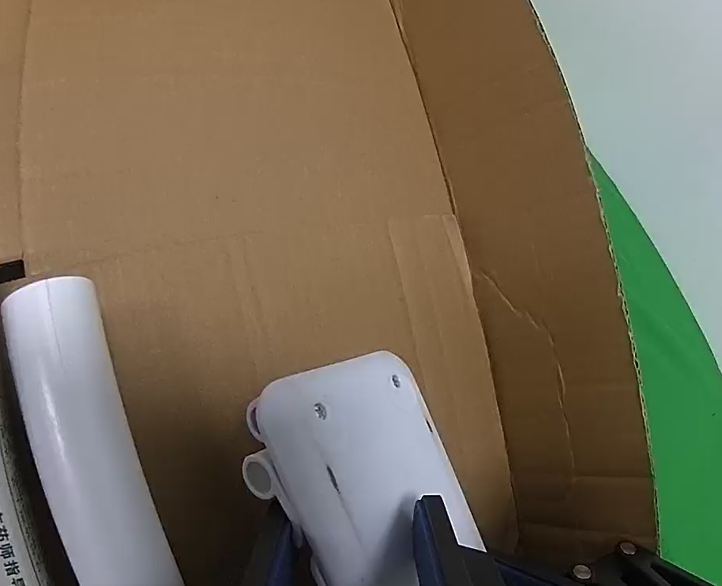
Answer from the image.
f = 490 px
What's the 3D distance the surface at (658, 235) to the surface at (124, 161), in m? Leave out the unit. 0.584
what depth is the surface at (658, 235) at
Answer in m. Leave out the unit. 0.514
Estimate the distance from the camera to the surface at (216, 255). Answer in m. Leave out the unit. 0.122
